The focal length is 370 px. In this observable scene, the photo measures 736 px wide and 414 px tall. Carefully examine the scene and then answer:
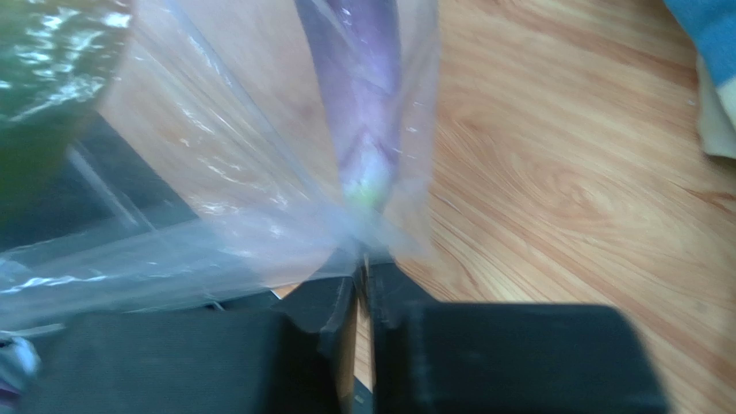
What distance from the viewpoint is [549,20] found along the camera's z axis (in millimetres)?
260

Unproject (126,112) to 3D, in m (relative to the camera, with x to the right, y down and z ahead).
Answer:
(-0.211, -0.083, 0.327)

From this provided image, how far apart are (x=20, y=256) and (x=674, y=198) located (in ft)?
1.45

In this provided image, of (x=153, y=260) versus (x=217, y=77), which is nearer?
(x=153, y=260)

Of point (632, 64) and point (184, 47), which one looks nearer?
point (632, 64)

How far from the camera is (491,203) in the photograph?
230 millimetres

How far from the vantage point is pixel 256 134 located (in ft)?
0.97

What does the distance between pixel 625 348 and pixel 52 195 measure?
38.2 centimetres

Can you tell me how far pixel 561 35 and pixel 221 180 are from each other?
0.883 feet

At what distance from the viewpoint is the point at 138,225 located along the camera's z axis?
0.29 metres

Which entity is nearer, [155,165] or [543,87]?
[543,87]

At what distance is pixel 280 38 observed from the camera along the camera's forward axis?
325 millimetres

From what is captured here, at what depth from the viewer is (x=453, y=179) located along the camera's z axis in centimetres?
24.1

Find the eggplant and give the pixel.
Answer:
(359,111)

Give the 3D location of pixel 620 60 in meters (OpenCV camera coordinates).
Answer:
(0.167, -0.094, 0.237)

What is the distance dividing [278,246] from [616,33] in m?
0.27

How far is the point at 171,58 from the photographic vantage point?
337 millimetres

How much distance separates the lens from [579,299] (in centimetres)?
20.0
